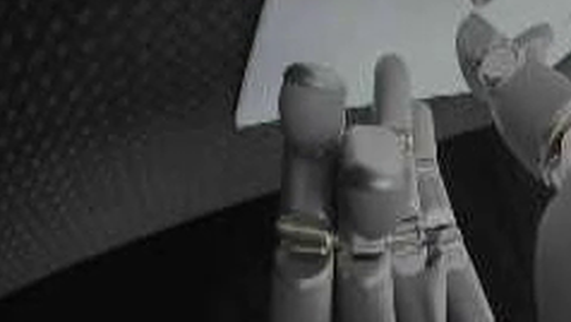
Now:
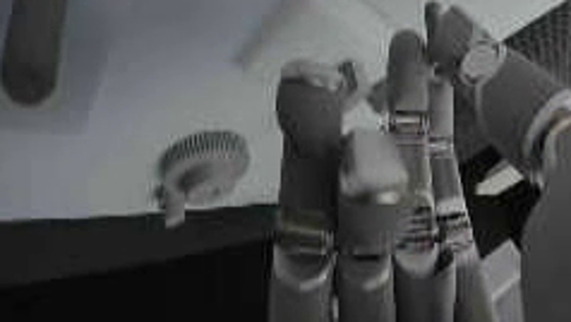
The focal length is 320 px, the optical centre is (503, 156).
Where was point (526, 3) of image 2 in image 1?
out of view
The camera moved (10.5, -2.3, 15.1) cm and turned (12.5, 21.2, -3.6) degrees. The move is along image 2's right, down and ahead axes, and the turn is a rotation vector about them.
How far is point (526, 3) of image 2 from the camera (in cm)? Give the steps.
In image 1: out of view, so can't triangulate
Depth by eye ≈ 23.8 cm
